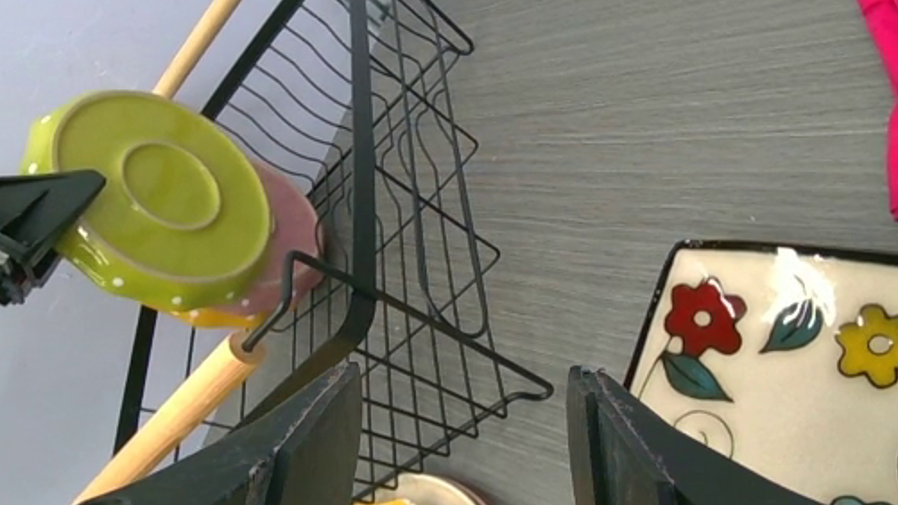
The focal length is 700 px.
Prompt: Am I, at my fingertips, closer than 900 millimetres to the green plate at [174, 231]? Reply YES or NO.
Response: YES

